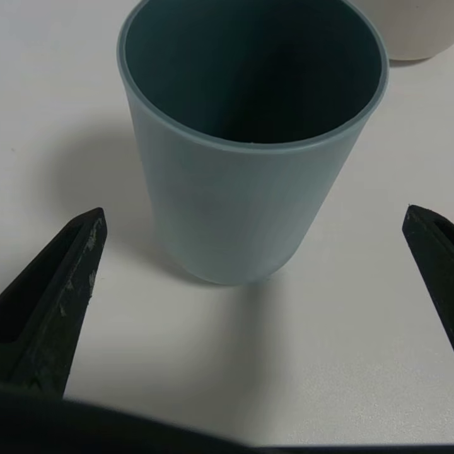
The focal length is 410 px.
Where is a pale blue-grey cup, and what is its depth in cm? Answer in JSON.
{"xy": [255, 74], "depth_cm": 16.0}
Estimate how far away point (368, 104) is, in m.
0.10
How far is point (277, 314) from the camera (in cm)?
18.6
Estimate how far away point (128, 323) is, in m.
0.18
